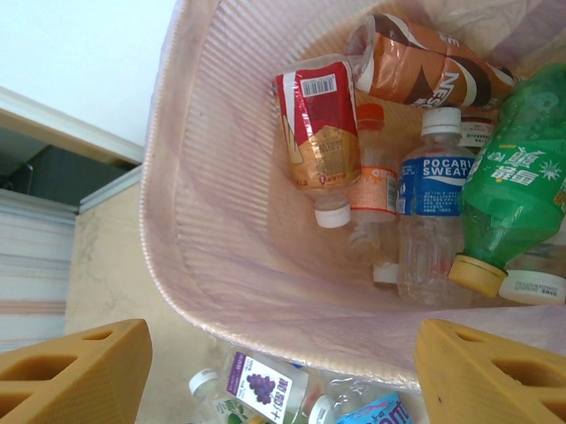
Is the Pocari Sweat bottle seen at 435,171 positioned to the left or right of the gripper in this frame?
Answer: right
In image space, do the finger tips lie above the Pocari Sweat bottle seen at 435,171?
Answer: no
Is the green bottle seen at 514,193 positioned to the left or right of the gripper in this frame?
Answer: right
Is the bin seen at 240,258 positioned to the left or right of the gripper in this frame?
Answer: left
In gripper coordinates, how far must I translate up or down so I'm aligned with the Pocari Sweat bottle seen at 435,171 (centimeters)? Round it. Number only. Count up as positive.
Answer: -2
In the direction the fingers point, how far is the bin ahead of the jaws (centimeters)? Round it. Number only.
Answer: 11
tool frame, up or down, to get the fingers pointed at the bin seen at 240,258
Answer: down
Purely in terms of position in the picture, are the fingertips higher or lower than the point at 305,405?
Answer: higher
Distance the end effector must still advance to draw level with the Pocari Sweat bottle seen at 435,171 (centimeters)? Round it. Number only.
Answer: 19
